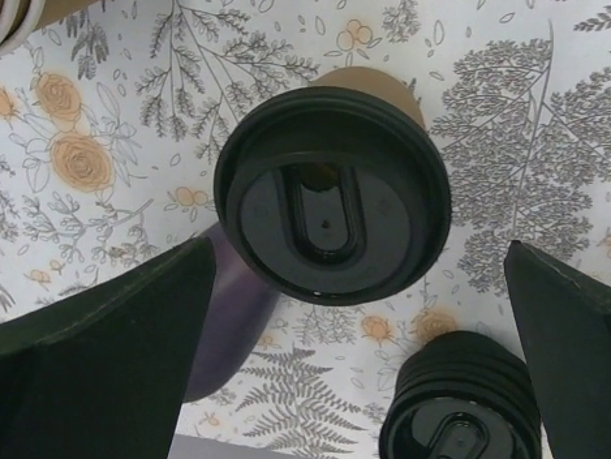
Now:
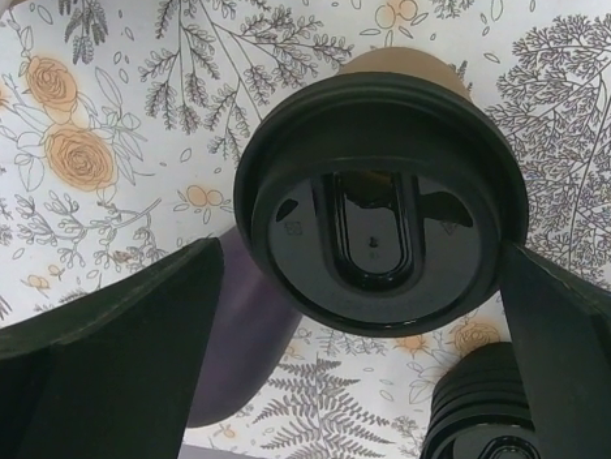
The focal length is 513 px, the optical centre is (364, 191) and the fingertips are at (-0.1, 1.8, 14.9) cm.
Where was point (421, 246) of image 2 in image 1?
[363, 227]
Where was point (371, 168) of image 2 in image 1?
[320, 161]
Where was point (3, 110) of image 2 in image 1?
[15, 119]
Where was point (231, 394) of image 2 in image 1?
[212, 370]
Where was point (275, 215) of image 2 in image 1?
[245, 201]
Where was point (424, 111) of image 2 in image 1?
[365, 118]
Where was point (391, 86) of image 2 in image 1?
[339, 98]
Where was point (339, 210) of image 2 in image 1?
[297, 197]
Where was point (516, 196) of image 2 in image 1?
[440, 189]
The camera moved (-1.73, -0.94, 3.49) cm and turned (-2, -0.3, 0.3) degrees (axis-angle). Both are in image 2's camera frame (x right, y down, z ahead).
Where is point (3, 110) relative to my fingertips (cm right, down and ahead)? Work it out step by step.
Same point in image 1: (15, 119)
Lens distortion: too large to triangulate
Depth by eye: about 26.1 cm
Right of the camera: about -18.7 cm
Down from the camera: about -4.2 cm
From the fingertips = (right, down, depth) - fingertips = (-18.7, -4.2, 26.1) - (-0.1, 1.8, 14.9) = (-18.6, -6.0, 11.2) cm
Is that point where the fingertips would close? no
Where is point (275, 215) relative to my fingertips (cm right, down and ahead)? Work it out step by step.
Same point in image 1: (245, 201)
Lens distortion: small
Corrected for the turn = (245, 201) rotated by (2, 0.3, -0.3) degrees = (248, 184)
Shift in y = 184 - 215 = -31 px
Pixels from centre = 184 - 191 = -7 px
Depth = (focal length * move down - pixels from centre * move ahead) / shift = (513 * (-0.94) - (-7) * 3.49) / (-31) = (-482.22 - (-24.43)) / (-31) = -457.79 / (-31) = 14.8 cm
Right of the camera = (x - centre x) * depth / focal length = (275 - 364) * 14.8 / 513 = -2.6 cm
Down from the camera = (y - centre y) * depth / focal length = (215 - 191) * 14.8 / 513 = 0.7 cm
From the fingertips = (right, down, depth) - fingertips = (-2.6, 0.7, 14.8) - (-0.1, 1.8, 14.9) = (-2.5, -1.1, -0.1) cm
Is that point where the fingertips would close? maybe
